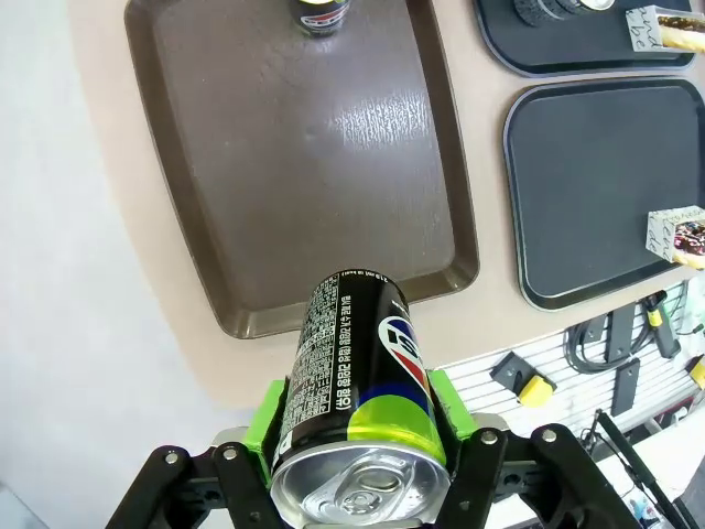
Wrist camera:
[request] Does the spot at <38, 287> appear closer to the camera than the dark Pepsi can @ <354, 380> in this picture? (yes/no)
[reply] no
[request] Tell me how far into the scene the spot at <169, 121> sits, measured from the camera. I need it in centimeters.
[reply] The depth is 34.8 centimeters.
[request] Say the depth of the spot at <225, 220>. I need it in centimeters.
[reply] Maybe 39.4 centimeters.
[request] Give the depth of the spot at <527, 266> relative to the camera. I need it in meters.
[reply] About 0.427 meters.
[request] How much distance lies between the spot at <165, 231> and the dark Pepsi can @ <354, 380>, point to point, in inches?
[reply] The distance is about 14.1 inches.
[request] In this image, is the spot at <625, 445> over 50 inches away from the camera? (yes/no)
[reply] no
